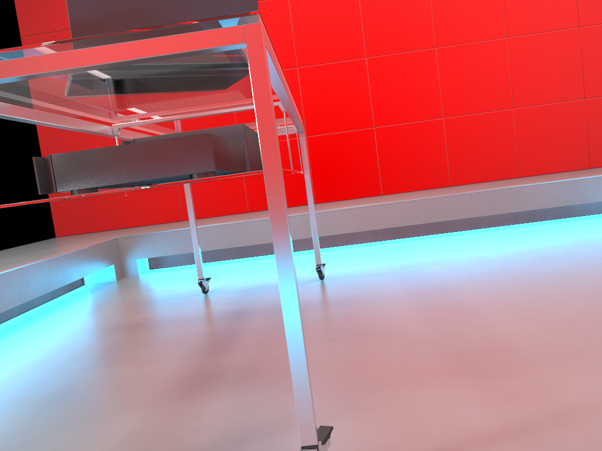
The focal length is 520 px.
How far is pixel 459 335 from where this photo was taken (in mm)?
1359

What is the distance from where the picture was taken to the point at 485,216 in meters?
3.23

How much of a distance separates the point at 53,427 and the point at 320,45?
322 cm

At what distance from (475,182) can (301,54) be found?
1570 millimetres

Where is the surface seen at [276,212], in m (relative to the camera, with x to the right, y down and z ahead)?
(-0.03, -0.02, 0.72)

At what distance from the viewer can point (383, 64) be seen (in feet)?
12.3

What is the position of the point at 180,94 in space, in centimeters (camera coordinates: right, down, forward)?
(-28, -30, 119)

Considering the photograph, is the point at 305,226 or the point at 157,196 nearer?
the point at 305,226

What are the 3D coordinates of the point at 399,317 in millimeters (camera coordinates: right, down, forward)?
(300, 281, 1591)

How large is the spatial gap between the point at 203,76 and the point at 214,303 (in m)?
1.26

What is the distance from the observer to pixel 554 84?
146 inches

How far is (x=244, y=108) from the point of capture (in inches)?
57.9

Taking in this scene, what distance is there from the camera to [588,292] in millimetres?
1588

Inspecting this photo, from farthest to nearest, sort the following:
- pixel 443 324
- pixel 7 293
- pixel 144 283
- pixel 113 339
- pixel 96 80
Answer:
1. pixel 144 283
2. pixel 7 293
3. pixel 113 339
4. pixel 443 324
5. pixel 96 80

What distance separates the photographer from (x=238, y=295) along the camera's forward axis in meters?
2.22

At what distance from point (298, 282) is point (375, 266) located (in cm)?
39

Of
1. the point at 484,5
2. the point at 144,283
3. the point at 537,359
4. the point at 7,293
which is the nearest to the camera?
the point at 537,359

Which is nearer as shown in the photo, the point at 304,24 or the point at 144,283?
the point at 144,283

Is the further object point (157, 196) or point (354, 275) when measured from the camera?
point (157, 196)

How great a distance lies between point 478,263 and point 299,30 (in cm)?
232

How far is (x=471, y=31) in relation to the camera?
3702 mm

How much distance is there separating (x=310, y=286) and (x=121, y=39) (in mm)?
1596

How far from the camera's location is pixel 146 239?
3.13 metres
